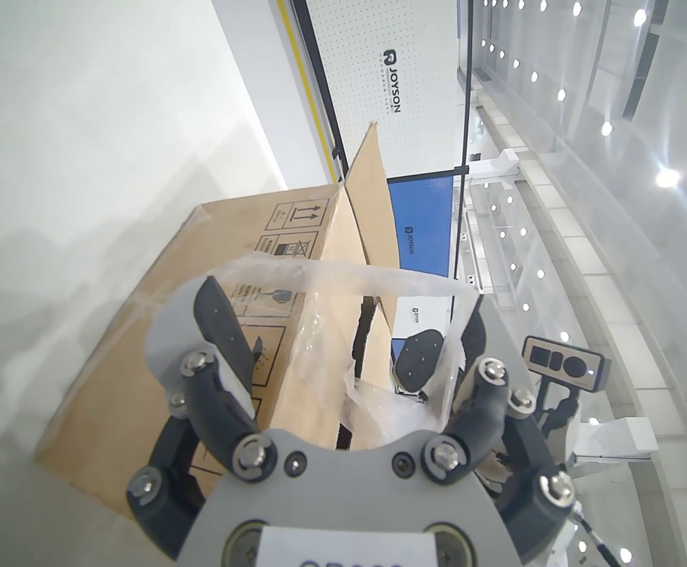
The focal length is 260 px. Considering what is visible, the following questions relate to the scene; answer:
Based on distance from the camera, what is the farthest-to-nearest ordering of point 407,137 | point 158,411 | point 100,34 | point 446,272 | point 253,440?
point 446,272 → point 407,137 → point 100,34 → point 158,411 → point 253,440

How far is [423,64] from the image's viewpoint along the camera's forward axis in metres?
1.713

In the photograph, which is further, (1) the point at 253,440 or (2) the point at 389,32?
(2) the point at 389,32

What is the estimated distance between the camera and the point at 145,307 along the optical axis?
18.1cm

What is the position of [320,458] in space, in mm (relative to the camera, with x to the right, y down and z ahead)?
(-8, 43, 61)

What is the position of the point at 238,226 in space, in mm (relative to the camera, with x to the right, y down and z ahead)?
(-94, -48, 213)

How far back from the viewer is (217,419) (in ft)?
0.222

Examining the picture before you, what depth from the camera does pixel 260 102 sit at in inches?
52.39

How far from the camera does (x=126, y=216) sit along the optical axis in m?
0.195

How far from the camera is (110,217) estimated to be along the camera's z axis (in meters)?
0.184

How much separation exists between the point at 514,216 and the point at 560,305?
102.64 inches

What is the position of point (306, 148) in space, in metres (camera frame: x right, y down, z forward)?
(-0.326, -0.989, 1.860)

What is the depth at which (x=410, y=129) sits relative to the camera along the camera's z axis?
6.725ft

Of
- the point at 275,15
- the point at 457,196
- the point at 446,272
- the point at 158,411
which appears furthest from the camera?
the point at 446,272

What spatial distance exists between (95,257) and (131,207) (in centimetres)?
4.9

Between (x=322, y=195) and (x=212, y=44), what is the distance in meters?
0.252

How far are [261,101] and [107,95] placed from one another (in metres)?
1.462

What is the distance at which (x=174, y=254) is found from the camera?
0.215 m

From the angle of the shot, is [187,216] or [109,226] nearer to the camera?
[109,226]

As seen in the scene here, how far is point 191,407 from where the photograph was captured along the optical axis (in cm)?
6.9

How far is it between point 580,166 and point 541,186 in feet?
2.998

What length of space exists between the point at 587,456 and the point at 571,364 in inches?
316.76

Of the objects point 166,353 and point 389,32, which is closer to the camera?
point 166,353
